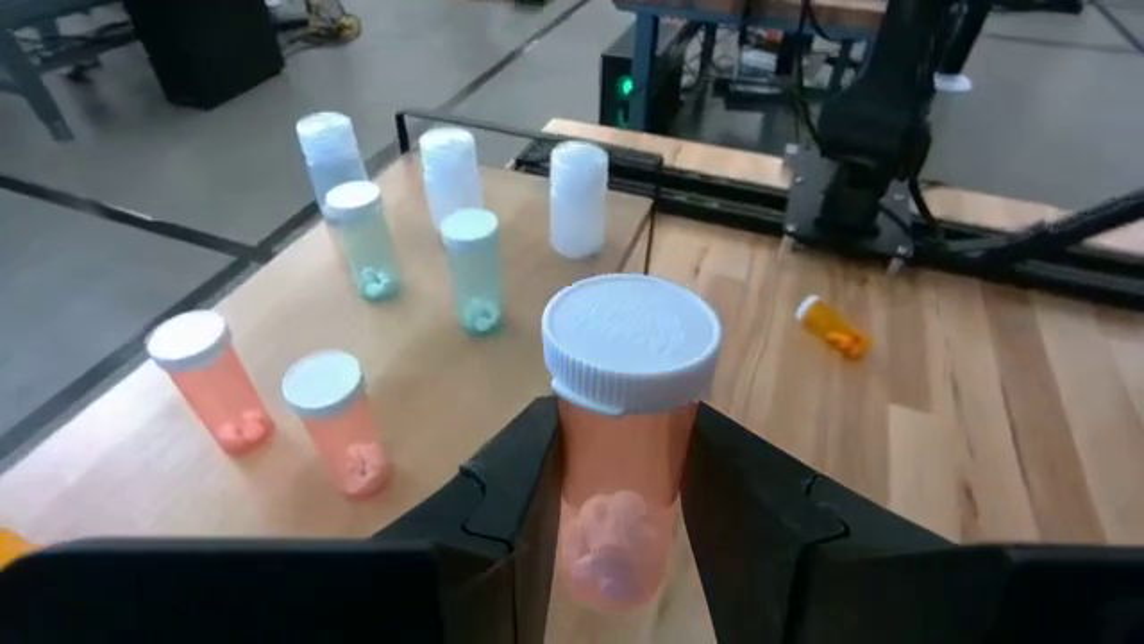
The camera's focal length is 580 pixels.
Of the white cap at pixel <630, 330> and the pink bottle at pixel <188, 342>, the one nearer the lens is the white cap.
